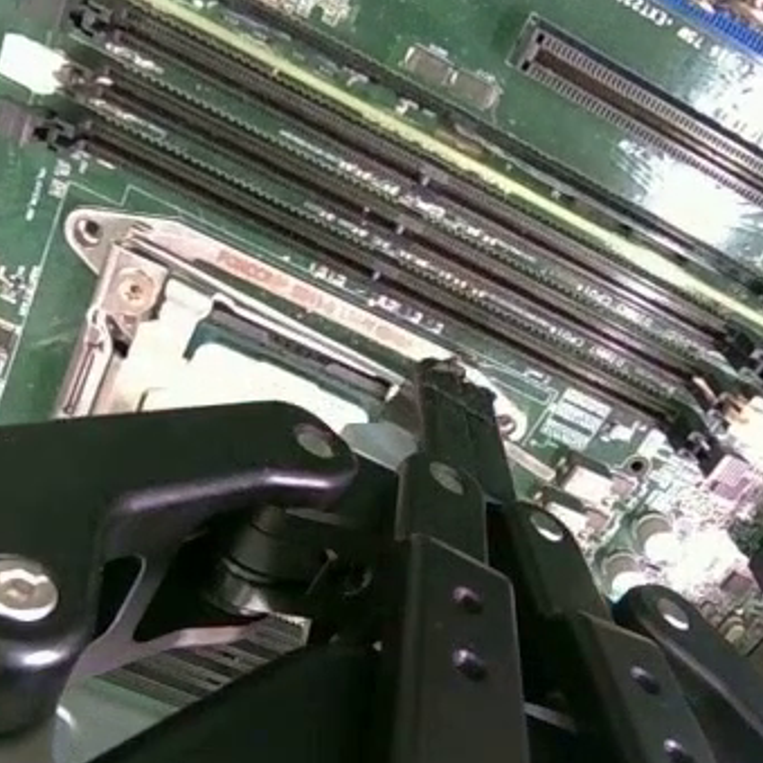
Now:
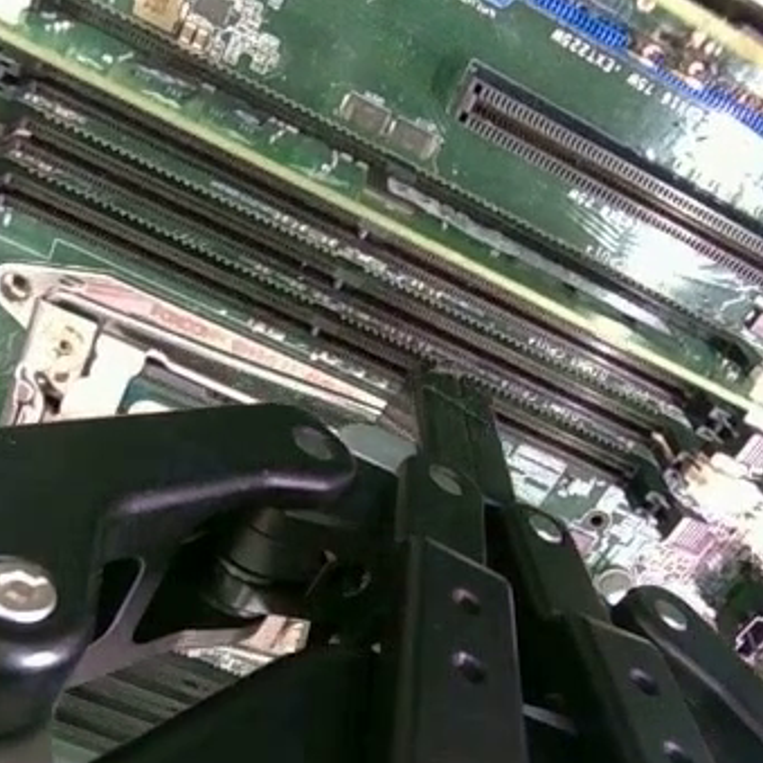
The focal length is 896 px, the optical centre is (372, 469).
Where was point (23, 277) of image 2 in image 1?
[96, 224]
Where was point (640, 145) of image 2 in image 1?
[688, 96]
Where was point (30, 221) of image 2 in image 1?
[107, 167]
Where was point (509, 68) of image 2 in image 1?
[567, 22]
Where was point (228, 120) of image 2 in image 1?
[306, 64]
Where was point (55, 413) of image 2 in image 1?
[120, 359]
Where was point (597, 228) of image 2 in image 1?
[645, 177]
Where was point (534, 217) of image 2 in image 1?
[586, 166]
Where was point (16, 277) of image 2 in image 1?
[89, 224]
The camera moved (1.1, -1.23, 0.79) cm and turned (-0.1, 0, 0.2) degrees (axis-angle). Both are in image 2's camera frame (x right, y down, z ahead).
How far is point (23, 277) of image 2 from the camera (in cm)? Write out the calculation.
Match in image 1: (96, 224)
Lens distortion: small
Corrected for the turn = (96, 224) rotated by (0.1, 0, -0.2) degrees = (95, 223)
Shift in x = 95 - 23 = 72 px
Pixels from centre = 95 - 372 = -277 px
Depth = (focal length * move right - pixels from centre * move ahead) / shift = (896 * 1.1 - (-277) * 0.79) / 72 = (985.6 - (-218.83)) / 72 = 1204.43 / 72 = 16.7 cm
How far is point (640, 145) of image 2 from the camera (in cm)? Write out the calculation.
Match in image 1: (688, 96)
Lens distortion: small
Corrected for the turn = (688, 96) rotated by (0.1, 0, -0.2) degrees = (687, 93)
Shift in y = 93 - 145 = -52 px
Pixels from centre = 93 - 469 = -376 px
Depth = (focal length * move down - pixels from centre * move ahead) / shift = (896 * (-1.23) - (-376) * 0.79) / (-52) = (-1102.08 - (-297.04)) / (-52) = -805.04 / (-52) = 15.5 cm
